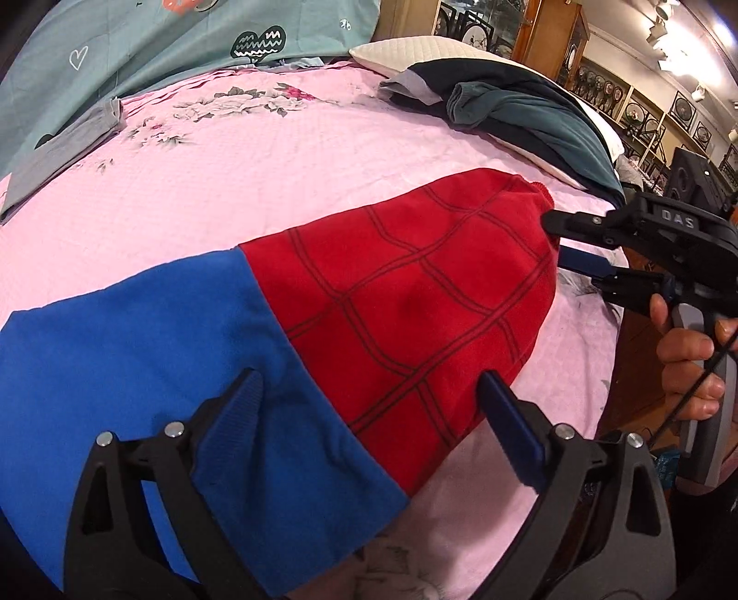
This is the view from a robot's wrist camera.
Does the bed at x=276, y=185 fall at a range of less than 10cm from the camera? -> nope
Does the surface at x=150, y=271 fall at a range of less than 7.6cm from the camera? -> nope
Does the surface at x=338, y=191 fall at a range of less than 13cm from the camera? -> nope
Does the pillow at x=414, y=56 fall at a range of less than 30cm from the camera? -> nope
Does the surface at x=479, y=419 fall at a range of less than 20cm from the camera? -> yep
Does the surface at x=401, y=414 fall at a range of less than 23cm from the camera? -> yep
